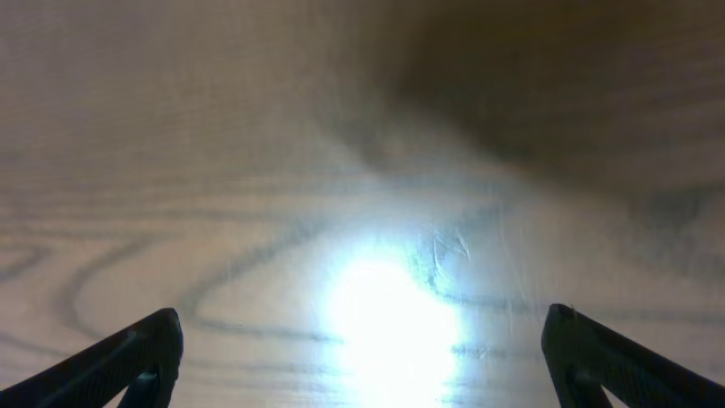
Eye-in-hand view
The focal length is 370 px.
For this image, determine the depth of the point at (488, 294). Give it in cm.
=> 17 centimeters
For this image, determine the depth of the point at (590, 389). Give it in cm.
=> 8 centimeters
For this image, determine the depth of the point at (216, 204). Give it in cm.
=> 19 centimeters
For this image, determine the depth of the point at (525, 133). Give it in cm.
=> 15 centimeters
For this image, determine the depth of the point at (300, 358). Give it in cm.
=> 20 centimeters
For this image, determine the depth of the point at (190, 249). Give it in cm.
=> 20 centimeters
